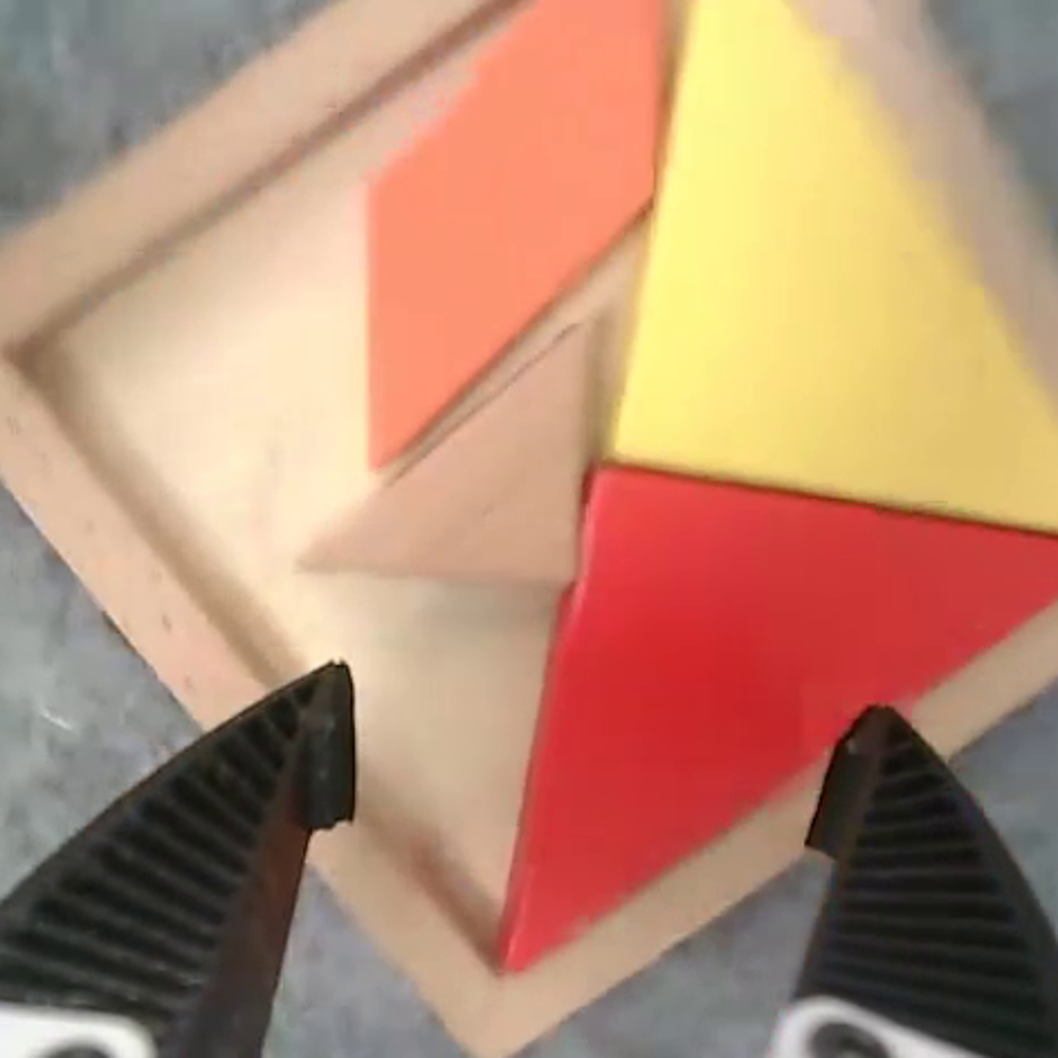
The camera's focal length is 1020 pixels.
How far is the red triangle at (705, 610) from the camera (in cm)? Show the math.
Real size ~ 4.8 cm
Edge pixels: (607, 467), (811, 763)
Size in the image = sqrt((811 - 607)**2 + (763 - 467)**2) = 359 px
Depth = focal length * real size / size in the image = 1020 * 4.8 / 359 = 13.6 cm
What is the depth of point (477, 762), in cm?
14.1
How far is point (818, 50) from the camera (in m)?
0.124
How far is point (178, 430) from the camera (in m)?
0.133
